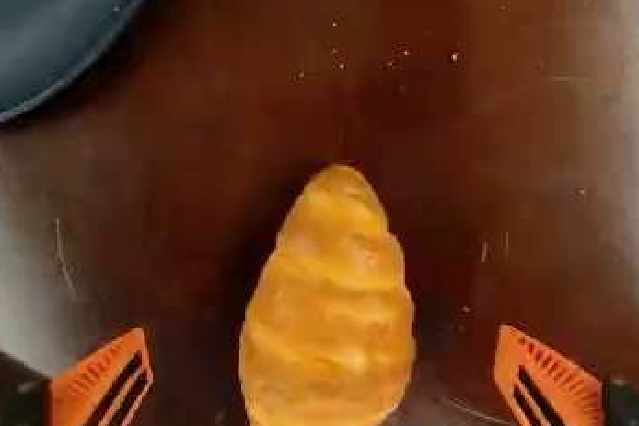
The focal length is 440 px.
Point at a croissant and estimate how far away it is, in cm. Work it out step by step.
Location: (326, 343)
Edge pixels: (242, 332), (411, 332)
Span in the image = 411 − 242 = 169 px
Physical span ≈ 6.2 cm
Distance from the camera = focal length × physical span / span in the image = 440 × 6.2 / 169 = 16.1 cm
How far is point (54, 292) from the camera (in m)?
0.20
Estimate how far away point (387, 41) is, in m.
0.16
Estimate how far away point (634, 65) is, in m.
0.16
